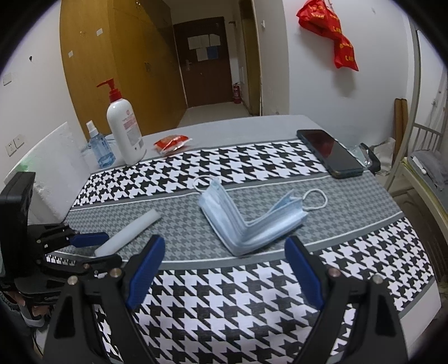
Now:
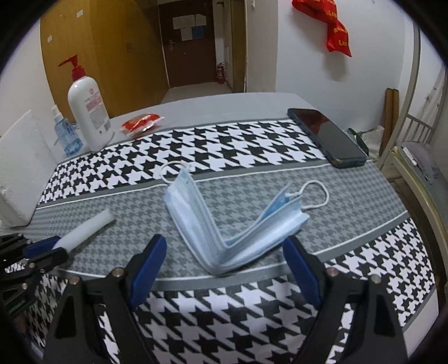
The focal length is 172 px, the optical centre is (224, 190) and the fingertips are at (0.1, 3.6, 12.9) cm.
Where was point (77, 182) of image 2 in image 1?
[115, 189]
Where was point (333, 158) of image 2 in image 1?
[333, 170]
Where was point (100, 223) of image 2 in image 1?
[150, 220]
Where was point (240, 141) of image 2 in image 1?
[257, 159]
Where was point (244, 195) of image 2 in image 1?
[260, 201]
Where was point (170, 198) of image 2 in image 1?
[204, 201]
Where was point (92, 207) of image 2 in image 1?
[133, 209]
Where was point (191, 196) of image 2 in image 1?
[221, 199]
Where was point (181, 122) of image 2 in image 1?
[206, 143]
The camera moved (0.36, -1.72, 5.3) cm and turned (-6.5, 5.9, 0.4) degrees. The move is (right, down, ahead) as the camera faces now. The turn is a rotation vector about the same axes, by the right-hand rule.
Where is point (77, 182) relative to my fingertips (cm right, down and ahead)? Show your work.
Same point in image 1: (115, 189)
Lens distortion: too large to triangulate
Depth ≈ 20.5 cm
Right of the camera ≈ -24.1 cm
Down from the camera ≈ -1.3 cm
From the fingertips = (right, down, depth) − fingertips = (-24.1, -1.3, 20.5) − (0.1, 3.6, 12.9) = (-24.2, -4.9, 7.6) cm
Between the fingers? no
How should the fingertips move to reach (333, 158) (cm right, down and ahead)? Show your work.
Same point in image 1: (333, 170)
Lens distortion: too large to triangulate
Depth ≈ 19.2 cm
Right of the camera ≈ 14.5 cm
Down from the camera ≈ -4.3 cm
From the fingertips = (right, down, depth) − fingertips = (14.5, -4.3, 19.2) − (0.1, 3.6, 12.9) = (14.4, -7.9, 6.3) cm
Between the fingers? no
